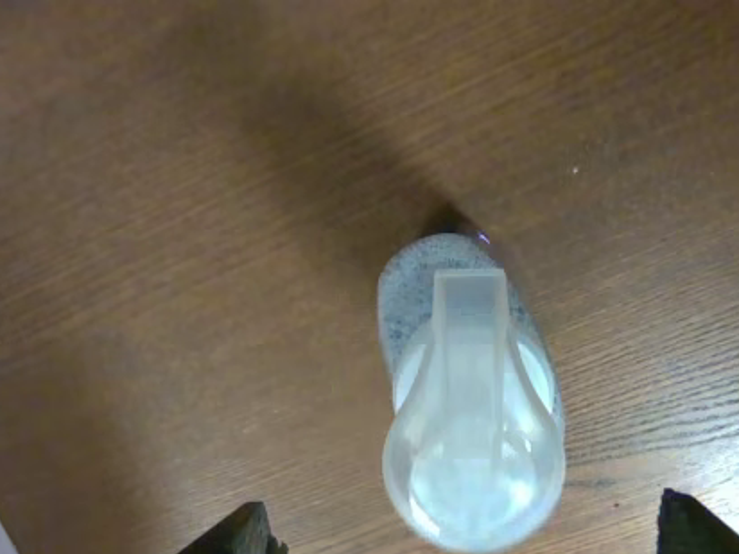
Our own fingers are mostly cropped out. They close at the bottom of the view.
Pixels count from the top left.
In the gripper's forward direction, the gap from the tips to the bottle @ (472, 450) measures 0.017 metres.
